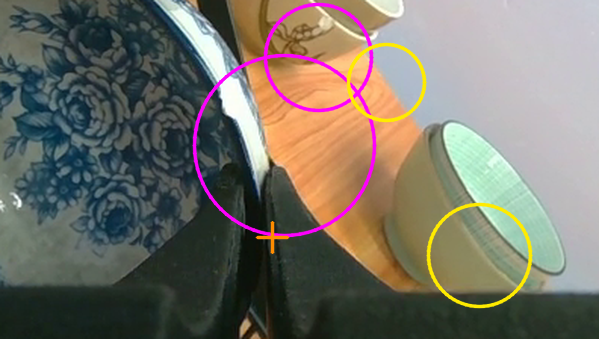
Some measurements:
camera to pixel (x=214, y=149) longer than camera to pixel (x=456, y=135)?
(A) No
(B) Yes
(A)
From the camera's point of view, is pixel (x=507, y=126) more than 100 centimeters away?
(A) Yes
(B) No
(B)
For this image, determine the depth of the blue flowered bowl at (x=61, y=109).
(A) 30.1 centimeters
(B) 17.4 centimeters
(B)
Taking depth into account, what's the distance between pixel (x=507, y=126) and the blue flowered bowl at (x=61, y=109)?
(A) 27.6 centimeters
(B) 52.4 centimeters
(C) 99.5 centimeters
(B)
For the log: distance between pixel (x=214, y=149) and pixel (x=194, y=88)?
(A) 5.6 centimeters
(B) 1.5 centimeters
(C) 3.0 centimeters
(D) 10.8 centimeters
(B)
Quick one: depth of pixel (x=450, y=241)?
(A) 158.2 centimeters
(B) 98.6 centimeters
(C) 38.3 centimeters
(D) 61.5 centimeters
(C)
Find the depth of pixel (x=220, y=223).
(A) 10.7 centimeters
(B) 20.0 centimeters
(A)
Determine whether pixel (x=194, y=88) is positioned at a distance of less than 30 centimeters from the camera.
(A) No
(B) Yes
(B)
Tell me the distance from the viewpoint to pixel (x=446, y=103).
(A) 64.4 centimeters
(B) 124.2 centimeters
(A)
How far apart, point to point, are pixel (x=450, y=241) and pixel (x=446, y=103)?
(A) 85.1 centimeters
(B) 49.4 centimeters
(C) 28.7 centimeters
(C)
